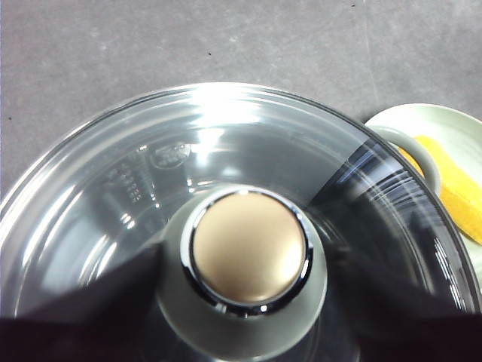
The lid at 108,188 lies to the gripper's left.
To be in line with the corn, the fingertips should slide 198 mm to the right.
The forward distance from the fingertips along the tool axis to the corn is 179 mm.
Relative to the camera, the lid at 108,188 sits at a depth of 203 mm.
